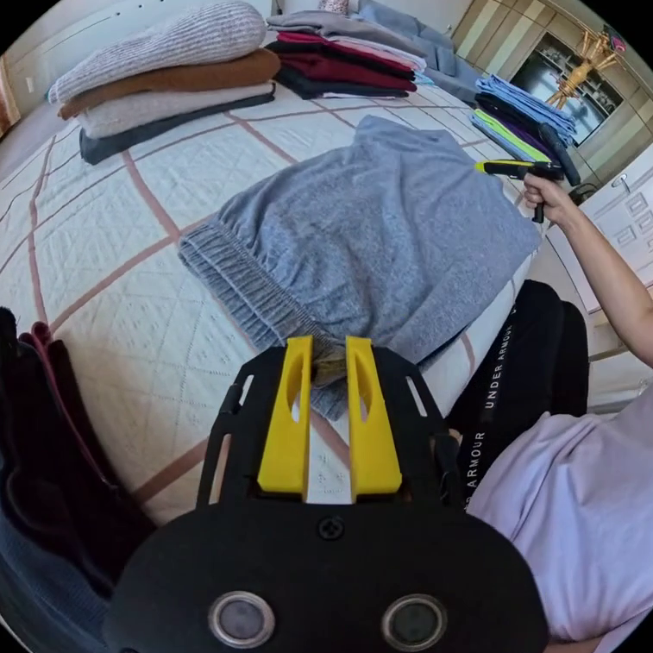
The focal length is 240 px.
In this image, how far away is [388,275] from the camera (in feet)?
0.855

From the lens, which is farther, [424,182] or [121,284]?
[424,182]

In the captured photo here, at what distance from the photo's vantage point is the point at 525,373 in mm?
358

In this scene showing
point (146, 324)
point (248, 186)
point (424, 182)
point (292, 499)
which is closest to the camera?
point (292, 499)

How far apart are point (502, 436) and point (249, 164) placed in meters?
0.580

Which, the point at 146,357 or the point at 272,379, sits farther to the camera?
the point at 146,357

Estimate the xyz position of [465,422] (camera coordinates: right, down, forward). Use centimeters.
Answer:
(25.9, 17.2, 38.2)

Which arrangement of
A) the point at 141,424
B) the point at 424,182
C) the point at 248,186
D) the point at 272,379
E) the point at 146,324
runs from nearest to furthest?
the point at 272,379 < the point at 141,424 < the point at 146,324 < the point at 248,186 < the point at 424,182

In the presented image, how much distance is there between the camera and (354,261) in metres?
0.245

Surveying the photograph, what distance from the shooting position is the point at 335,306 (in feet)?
0.724

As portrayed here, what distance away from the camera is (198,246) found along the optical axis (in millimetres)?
194

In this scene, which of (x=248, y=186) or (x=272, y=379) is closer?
(x=272, y=379)

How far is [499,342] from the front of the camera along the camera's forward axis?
0.433 meters

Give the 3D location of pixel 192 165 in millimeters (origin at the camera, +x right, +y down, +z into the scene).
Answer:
(-195, -244, 282)

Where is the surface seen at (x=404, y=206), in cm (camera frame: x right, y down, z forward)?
(11.0, -16.9, 30.8)

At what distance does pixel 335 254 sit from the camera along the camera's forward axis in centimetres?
23.5

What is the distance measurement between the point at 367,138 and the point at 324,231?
0.879 ft

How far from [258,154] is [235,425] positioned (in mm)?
389

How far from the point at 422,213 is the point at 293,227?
0.198 meters

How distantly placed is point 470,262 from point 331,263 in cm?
18.4

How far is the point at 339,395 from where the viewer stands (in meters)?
0.195

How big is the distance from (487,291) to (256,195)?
29.8 centimetres

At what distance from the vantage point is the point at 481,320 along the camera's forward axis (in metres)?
0.307
